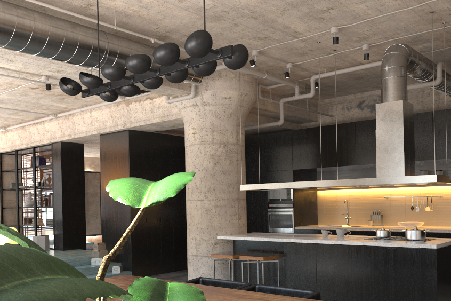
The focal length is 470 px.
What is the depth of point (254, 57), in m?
7.10
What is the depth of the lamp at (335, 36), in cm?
624.9
